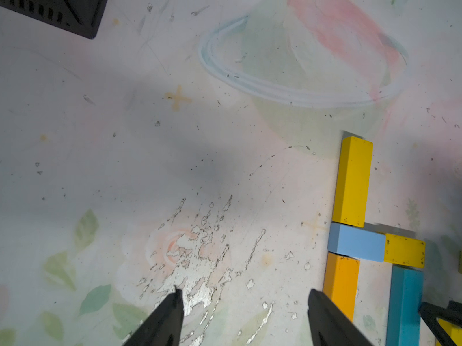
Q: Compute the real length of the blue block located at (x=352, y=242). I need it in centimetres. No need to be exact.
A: Around 6 cm.
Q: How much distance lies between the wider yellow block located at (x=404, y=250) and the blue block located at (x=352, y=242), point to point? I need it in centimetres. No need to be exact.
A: Around 7 cm.
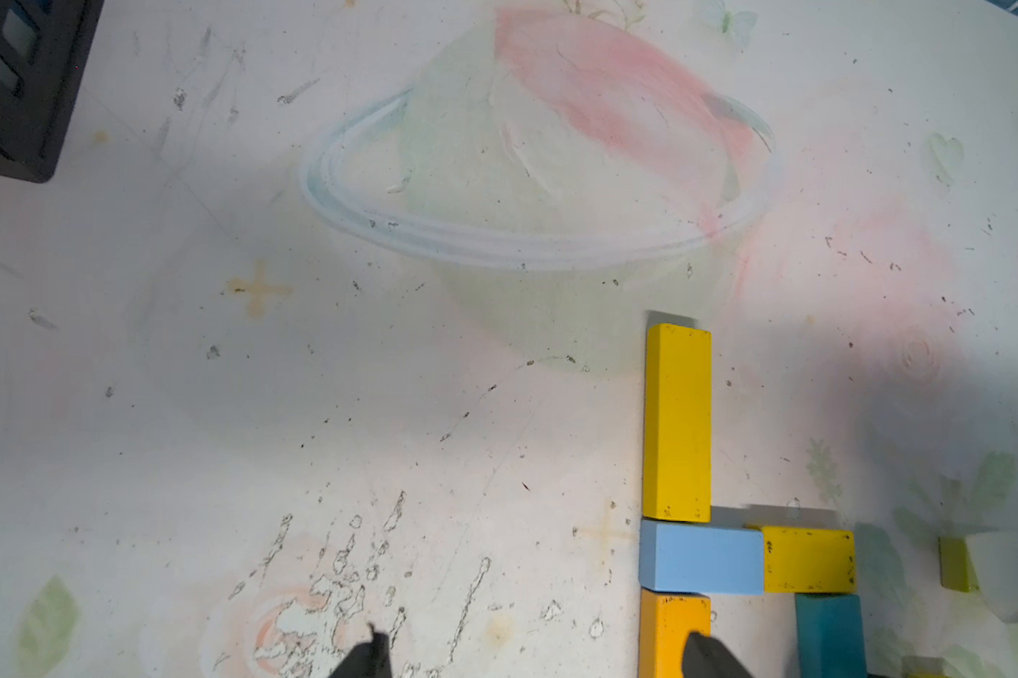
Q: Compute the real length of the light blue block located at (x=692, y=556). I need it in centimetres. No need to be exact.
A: Around 6 cm.
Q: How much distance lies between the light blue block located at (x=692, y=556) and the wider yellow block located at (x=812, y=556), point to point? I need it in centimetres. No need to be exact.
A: Around 7 cm.
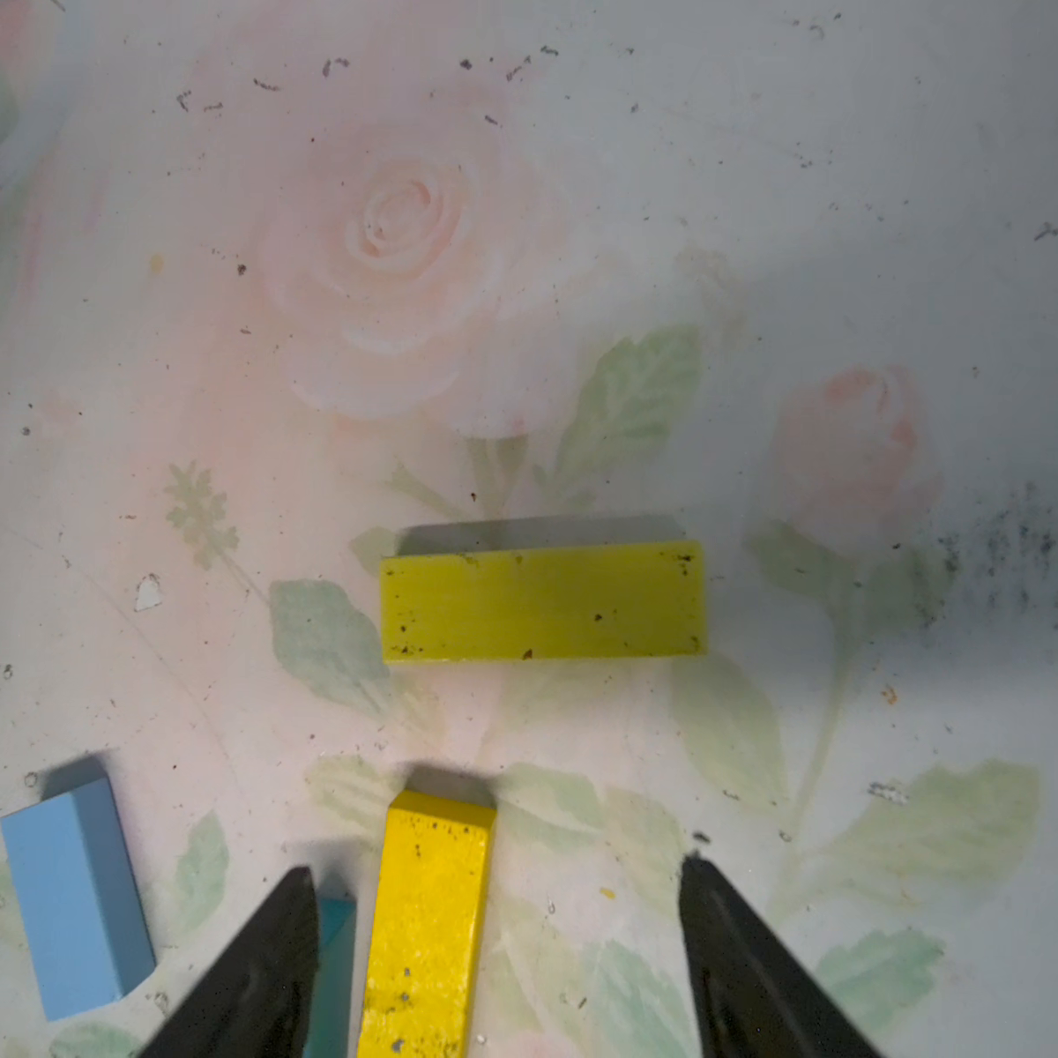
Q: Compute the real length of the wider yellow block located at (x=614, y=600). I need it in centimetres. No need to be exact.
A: Around 9 cm.
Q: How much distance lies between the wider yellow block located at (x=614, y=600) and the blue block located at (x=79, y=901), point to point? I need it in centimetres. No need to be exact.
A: Around 18 cm.
